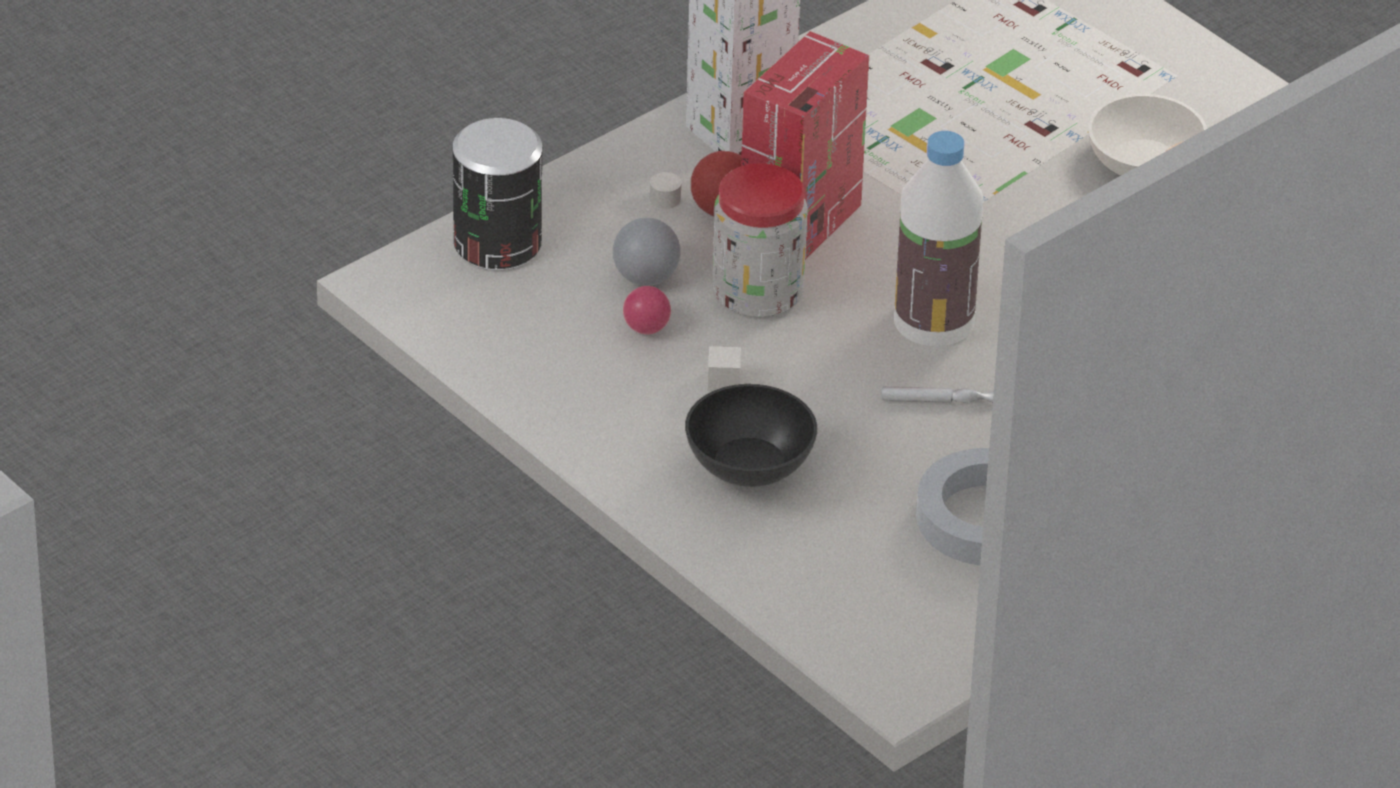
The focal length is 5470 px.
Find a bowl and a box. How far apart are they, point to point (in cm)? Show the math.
Bowl: pixel (751, 433), depth ≈ 441.0 cm
Box: pixel (813, 127), depth ≈ 449.9 cm
Gap in the image plane ≈ 25.6 cm
Depth gap = 449.9 − 441.0 = 8.9 cm
Straight-line distance = √(gap in the image plane² + depth gap²) = √(25.6² + 8.9²) = 27.1 cm
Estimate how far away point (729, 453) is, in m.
4.395
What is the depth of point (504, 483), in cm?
528.4
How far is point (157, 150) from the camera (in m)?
5.663
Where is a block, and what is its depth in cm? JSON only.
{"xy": [723, 367], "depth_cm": 444.2}
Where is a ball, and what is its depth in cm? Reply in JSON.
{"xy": [647, 310], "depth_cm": 448.4}
